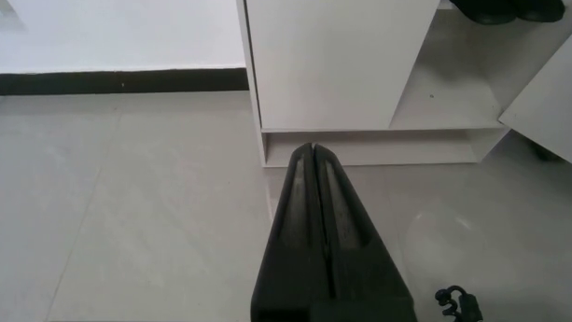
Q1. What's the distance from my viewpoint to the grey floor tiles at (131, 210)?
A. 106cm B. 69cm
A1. B

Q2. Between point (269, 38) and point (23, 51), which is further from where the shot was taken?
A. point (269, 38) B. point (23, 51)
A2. B

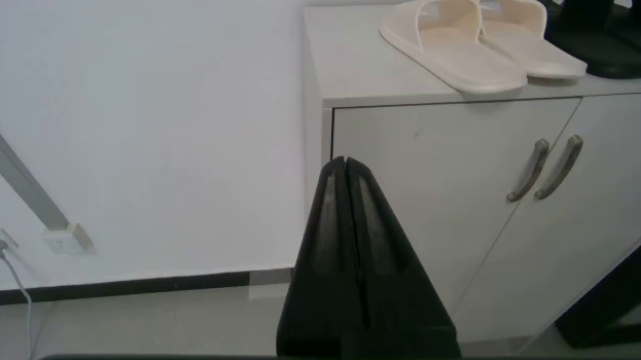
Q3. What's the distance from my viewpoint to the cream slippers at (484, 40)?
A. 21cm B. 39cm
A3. B

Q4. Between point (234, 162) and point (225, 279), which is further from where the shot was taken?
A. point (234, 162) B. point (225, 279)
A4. B

